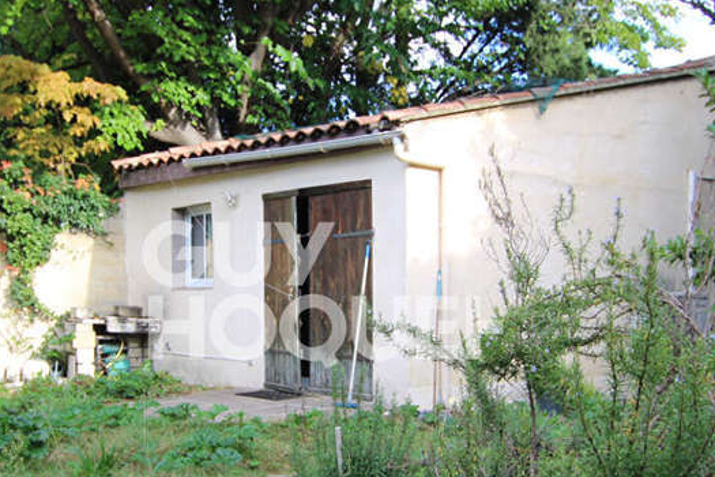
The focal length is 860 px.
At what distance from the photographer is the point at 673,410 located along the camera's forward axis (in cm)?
209

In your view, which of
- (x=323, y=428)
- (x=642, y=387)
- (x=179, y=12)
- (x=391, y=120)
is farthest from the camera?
(x=179, y=12)

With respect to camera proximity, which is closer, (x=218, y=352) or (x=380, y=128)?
(x=380, y=128)

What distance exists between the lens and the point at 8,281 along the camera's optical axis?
1101 cm

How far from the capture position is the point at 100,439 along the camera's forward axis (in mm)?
5623

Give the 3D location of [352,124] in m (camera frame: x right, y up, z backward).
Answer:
(-0.06, 1.08, -8.42)

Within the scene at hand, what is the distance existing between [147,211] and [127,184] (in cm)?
56

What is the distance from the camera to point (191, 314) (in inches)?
416

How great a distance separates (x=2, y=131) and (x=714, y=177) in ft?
28.7

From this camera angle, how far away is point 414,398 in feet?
26.4

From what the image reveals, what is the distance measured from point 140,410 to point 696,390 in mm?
5650

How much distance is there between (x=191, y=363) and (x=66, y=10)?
17.1ft

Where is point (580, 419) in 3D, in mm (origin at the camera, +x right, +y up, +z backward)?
(571, -466, -2218)

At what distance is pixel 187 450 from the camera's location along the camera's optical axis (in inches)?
212

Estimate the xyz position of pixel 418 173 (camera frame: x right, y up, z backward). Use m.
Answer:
(0.56, 0.59, -8.19)

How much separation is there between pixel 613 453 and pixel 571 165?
6906 millimetres

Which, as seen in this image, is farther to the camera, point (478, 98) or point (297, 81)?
point (297, 81)

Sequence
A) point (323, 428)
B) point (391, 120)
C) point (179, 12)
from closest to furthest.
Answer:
point (323, 428), point (391, 120), point (179, 12)

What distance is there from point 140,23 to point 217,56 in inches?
44.4

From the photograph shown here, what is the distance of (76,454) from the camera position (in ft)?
17.2

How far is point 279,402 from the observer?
8618mm

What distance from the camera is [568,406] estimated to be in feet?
7.43

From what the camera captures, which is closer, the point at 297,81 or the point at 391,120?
the point at 391,120
